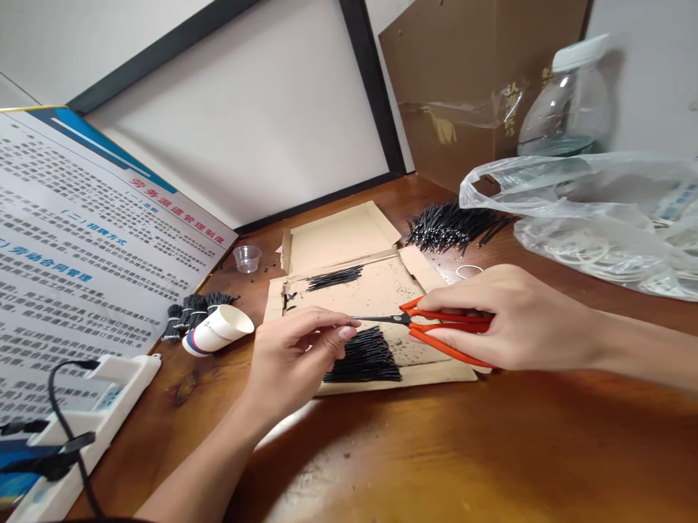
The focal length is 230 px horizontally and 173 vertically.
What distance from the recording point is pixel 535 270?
31.6 centimetres

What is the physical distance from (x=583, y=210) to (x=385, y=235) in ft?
0.782

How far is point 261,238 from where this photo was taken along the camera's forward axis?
2.087 feet

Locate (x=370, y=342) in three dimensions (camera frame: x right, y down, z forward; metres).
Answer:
(0.022, 0.121, 0.268)

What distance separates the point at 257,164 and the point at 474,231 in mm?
540

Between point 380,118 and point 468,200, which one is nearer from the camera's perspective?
point 468,200

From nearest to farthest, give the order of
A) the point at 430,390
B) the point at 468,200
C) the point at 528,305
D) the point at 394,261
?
the point at 528,305 < the point at 430,390 < the point at 468,200 < the point at 394,261

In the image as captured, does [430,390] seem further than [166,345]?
No

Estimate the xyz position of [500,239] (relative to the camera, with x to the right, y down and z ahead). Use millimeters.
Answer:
(208, -41, 370)

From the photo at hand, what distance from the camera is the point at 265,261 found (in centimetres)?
50.7

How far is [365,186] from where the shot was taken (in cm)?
67.5

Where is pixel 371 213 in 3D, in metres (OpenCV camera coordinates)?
(0.045, -0.140, 0.530)

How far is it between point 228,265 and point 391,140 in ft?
1.872

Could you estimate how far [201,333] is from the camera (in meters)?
0.304

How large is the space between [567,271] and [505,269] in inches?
7.86

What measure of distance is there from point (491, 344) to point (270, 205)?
0.659 m

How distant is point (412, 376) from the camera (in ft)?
0.773

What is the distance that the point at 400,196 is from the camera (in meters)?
0.695

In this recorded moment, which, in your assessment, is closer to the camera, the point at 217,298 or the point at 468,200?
the point at 468,200

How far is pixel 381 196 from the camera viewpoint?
68.4cm

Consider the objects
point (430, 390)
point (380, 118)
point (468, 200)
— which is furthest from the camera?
point (380, 118)

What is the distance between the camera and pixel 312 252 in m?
0.469

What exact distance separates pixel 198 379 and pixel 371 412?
250mm
